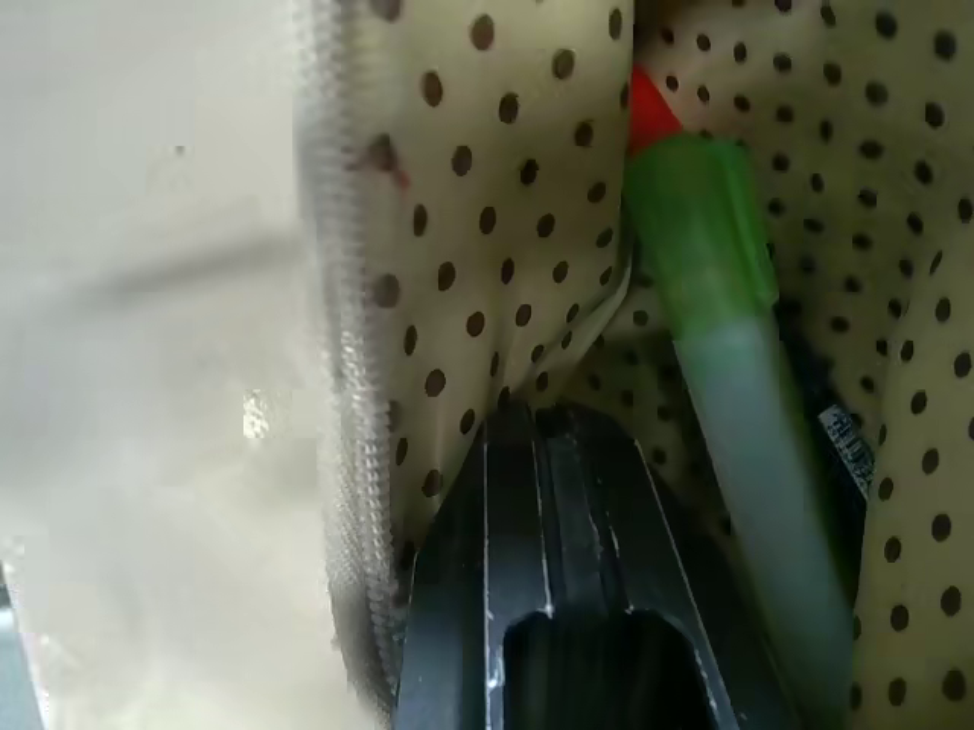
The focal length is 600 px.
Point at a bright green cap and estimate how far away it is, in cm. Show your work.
Location: (691, 204)
Edge pixels: (674, 137), (719, 325)
Span in the image = √((719 - 674)² + (325 - 137)²) = 193 px
Physical span ≈ 2.9 cm
Depth = focal length · physical span / span in the image = 600 · 2.9 / 193 = 9.0 cm
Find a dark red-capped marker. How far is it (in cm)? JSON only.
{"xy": [655, 120], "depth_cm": 9.4}
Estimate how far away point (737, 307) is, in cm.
8.9
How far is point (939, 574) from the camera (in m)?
0.07
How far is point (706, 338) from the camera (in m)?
0.09
